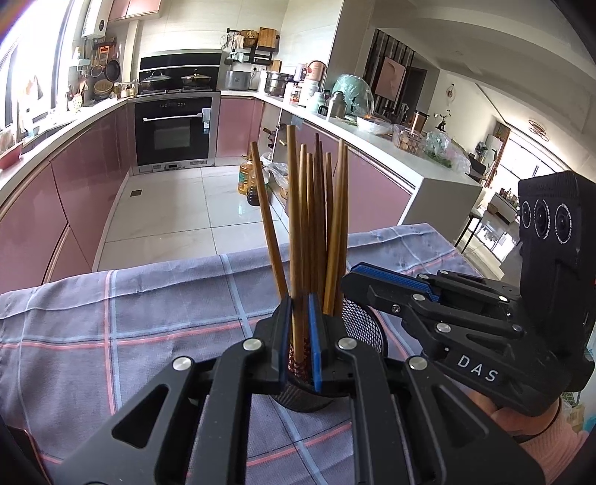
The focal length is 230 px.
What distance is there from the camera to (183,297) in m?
0.249

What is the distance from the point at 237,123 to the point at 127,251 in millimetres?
1558

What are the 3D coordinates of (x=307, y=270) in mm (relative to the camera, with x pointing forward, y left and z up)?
(152, -5, -20)

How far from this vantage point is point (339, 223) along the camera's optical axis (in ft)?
0.519

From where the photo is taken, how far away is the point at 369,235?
425mm

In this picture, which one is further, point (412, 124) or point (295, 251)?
point (412, 124)

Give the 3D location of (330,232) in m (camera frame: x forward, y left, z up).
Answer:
(0.160, -0.022, 0.006)

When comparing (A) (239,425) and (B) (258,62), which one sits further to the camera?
(B) (258,62)

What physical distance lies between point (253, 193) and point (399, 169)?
4.188 feet

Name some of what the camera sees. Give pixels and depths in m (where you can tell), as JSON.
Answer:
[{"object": "black mesh holder", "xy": [363, 328]}, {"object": "grey-blue checked cloth", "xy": [149, 321], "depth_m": 0.213}]

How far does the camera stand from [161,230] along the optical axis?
1.343 m

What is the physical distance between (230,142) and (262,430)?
2.374 meters

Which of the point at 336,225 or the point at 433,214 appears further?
the point at 433,214

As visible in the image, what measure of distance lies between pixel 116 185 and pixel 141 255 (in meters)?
0.808

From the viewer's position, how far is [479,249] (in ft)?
9.066

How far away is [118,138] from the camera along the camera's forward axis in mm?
1371

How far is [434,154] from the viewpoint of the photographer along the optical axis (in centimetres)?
90.7

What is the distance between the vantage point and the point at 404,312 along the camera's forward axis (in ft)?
0.347
